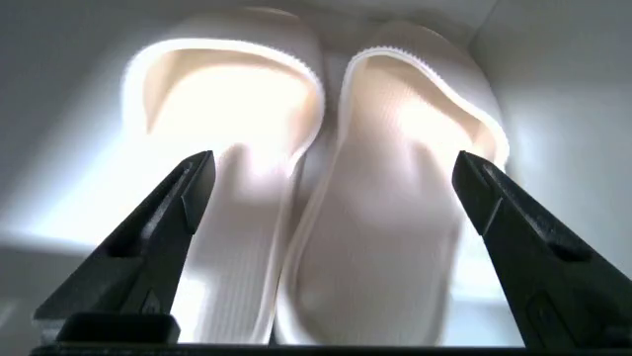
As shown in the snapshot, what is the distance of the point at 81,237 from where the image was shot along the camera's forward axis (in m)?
0.19

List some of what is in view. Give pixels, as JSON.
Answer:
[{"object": "white slippers", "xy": [316, 198]}]

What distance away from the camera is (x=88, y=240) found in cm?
19.2
